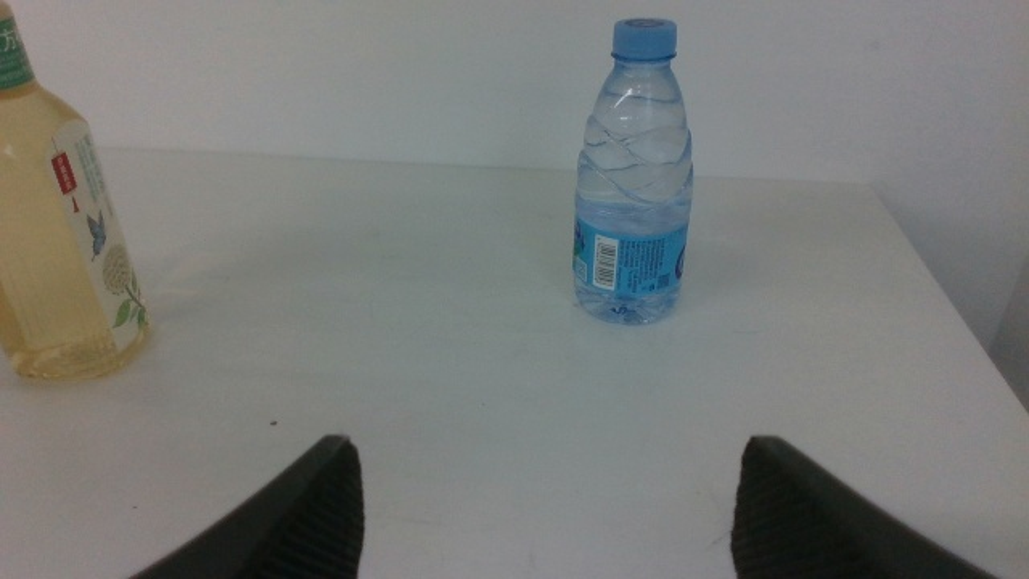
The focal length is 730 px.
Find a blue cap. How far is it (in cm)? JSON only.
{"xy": [645, 34], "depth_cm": 34.8}
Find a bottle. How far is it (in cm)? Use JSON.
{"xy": [634, 187], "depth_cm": 38.0}
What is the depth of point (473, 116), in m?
0.63
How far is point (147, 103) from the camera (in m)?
0.67
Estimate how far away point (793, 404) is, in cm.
36.2
